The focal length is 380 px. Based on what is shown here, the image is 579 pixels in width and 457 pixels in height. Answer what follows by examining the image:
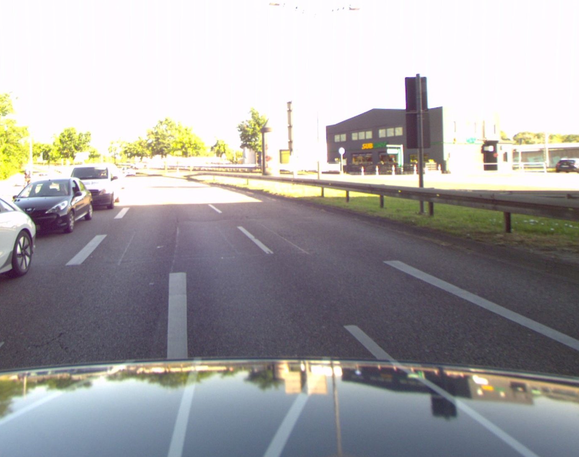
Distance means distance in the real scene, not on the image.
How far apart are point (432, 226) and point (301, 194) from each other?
896cm

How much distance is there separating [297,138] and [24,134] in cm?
4448

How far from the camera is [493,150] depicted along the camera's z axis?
49.6 m

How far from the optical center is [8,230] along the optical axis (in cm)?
472

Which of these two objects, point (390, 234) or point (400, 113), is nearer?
point (390, 234)

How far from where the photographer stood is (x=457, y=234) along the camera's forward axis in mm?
8343

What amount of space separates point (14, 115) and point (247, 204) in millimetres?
53201

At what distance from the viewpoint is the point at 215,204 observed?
51.9ft

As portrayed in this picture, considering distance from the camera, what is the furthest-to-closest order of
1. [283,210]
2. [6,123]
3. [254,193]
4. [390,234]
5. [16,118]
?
[16,118]
[6,123]
[254,193]
[283,210]
[390,234]

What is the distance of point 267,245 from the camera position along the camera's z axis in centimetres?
806

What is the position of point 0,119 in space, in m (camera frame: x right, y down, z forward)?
(-38.91, -14.26, 42.83)

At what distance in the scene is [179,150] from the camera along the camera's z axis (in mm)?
48791

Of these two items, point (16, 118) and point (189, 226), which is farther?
point (16, 118)

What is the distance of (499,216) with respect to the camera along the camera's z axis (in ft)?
24.2

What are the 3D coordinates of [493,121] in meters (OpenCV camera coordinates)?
(22.96, -12.91, 50.18)

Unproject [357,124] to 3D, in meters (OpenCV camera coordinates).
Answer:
(8.77, -14.42, 54.14)

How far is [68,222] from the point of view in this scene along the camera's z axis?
851 centimetres

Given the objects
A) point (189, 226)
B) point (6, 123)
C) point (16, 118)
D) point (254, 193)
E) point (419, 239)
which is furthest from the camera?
point (16, 118)

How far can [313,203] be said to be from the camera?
1419 centimetres

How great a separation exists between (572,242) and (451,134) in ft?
134

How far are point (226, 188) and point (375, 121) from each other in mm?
32032

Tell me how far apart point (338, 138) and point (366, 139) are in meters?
5.19
